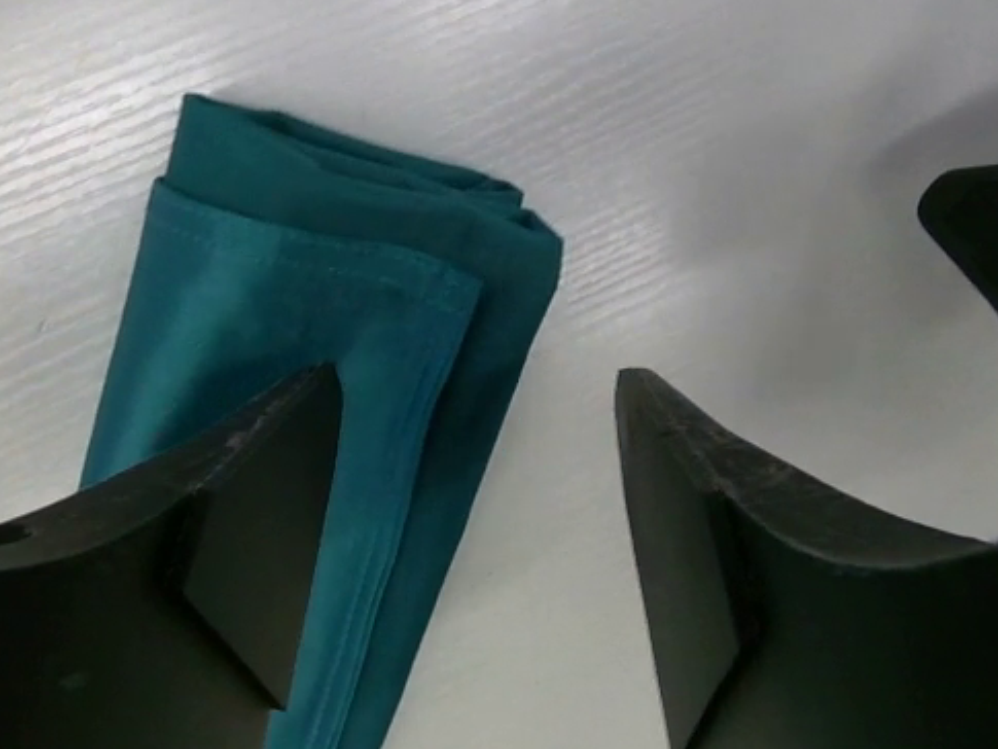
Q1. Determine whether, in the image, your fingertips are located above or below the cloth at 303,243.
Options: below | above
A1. below

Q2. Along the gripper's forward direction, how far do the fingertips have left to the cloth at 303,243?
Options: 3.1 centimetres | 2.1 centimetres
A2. 3.1 centimetres

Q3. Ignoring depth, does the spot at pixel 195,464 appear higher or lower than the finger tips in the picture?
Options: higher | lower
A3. lower

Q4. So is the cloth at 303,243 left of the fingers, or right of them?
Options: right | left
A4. left

